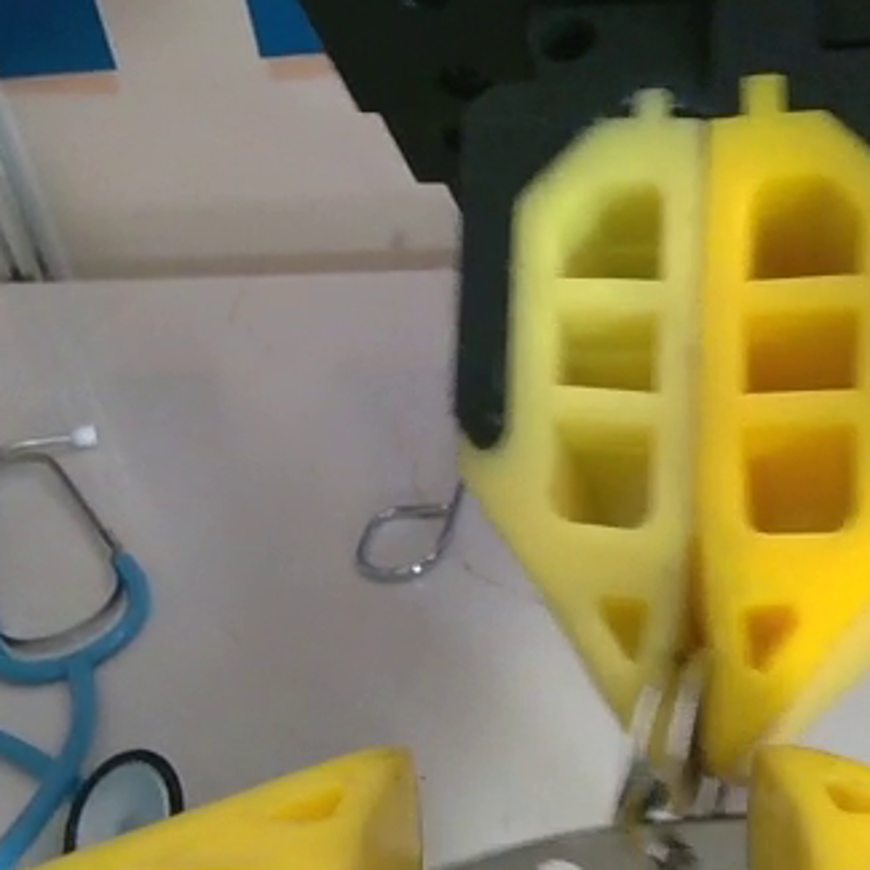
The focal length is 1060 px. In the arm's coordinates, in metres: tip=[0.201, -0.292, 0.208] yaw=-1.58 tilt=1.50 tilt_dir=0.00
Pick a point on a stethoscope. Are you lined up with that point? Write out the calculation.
Stethoscope: pixel (52, 651)
Going straight down, the gripper lands: below the image
Error right in the image ~ -0.231 m
Error up in the image ~ 0.242 m
Image right, in the arm's axes = (cos(yaw), sin(yaw)) = (cos(-1.58), sin(-1.58)) = (-0.009, -1.000)
Image up, in the arm's axes = (-sin(yaw), cos(yaw)) = (1.000, -0.009)
Move = error right * image right + error up * image up = -0.231 * (-0.009, -1.000) + 0.242 * (1.000, -0.009) = (0.244, 0.229) m
Goal = tip + move = (0.201, -0.292) + (0.244, 0.229) = (0.445, -0.063) m
Length of the move = sqrt(0.244**2 + 0.229**2) = 0.335 m
Lined up (within 0.02 m)? 0.335 >= 0.02, so no
